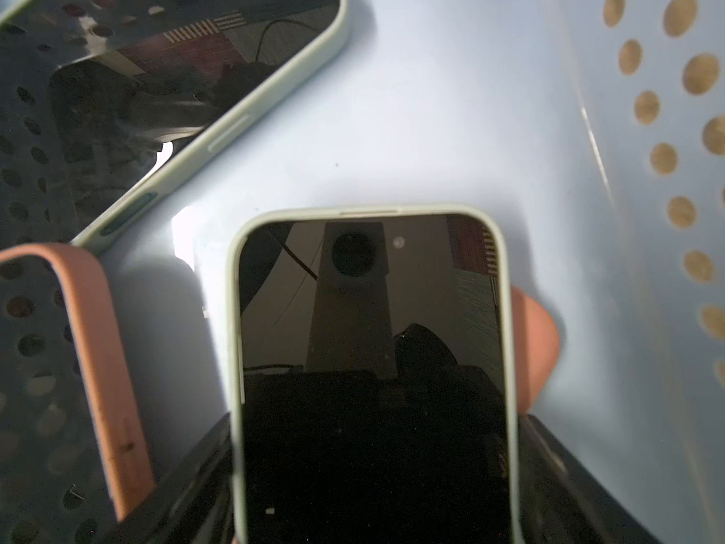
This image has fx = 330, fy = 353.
<question>Aligning with the pink phone at (535, 344). Lateral correction? Vertical correction? Reply in plain English.</question>
<answer>1.7 inches to the right and 0.9 inches up, then it's aligned.</answer>
<question>Would the hand remain short of the pink phone at (535, 344) following a 0.84 inches forward move along its axis?</question>
<answer>No</answer>
